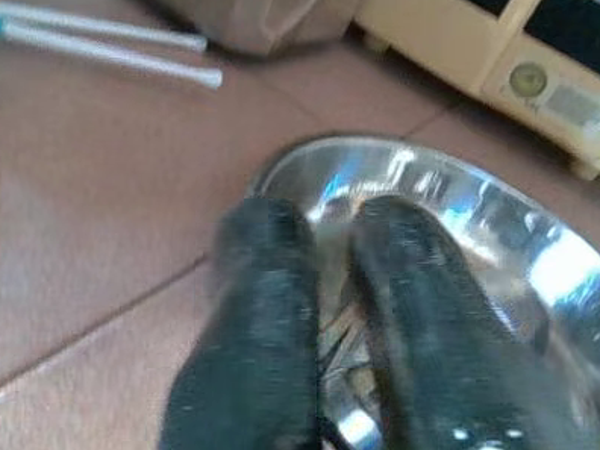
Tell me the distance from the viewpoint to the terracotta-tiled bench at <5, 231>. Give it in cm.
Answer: Around 19.0 centimetres.
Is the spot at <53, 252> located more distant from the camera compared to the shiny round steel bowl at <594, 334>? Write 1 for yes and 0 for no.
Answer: 0
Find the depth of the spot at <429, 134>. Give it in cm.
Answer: I'd estimate 34.9 centimetres.
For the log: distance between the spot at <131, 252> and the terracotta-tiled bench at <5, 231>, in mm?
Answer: Close to 39 millimetres.
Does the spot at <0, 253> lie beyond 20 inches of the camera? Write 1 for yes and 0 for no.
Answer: 0
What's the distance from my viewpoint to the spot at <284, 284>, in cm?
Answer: Somewhere near 7.4 centimetres.
